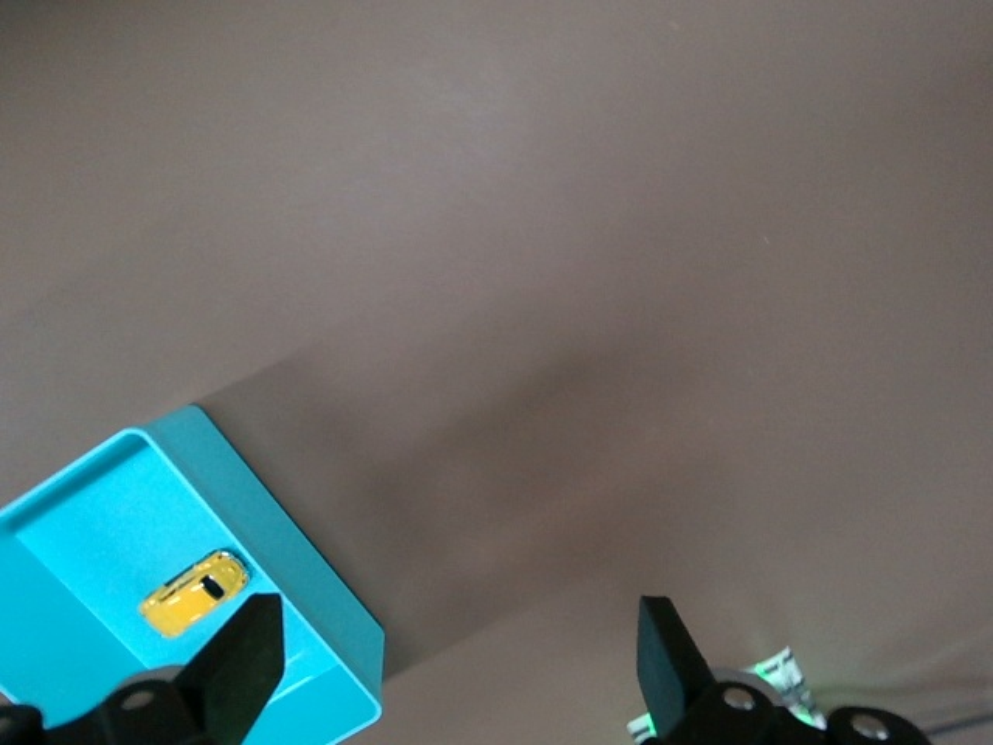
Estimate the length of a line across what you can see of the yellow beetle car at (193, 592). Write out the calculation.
Physical size ≈ 4.4 cm
Endpoints: (181, 574), (208, 612)
Size in the image = √((208 − 181)² + (612 − 574)²) = 47 px
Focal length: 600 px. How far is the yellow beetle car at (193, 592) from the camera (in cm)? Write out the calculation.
Distance = focal length × physical size / size in the image = 600 × 4.4 / 47 = 56.2 cm
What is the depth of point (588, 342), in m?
0.548
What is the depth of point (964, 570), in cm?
63.5
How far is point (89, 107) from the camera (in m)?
0.476
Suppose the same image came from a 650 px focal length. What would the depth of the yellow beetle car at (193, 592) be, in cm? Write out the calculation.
Distance = focal length × physical size / size in the image = 650 × 4.4 / 47 = 60.9 cm
